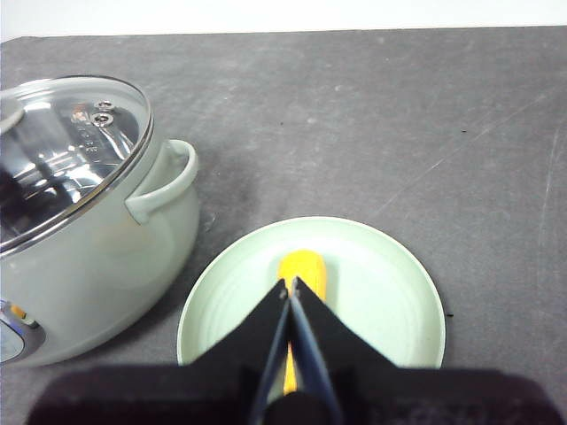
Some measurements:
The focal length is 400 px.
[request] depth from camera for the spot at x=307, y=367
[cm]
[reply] 9.5 centimetres
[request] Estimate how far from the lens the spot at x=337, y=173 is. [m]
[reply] 0.452 metres
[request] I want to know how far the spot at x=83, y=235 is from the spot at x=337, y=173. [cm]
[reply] 27.3 centimetres
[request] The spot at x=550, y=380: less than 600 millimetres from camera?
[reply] Yep
